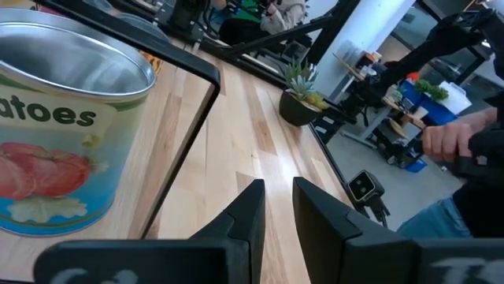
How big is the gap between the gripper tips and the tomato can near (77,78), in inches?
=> 3.9 inches
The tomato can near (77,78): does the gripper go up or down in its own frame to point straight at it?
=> up
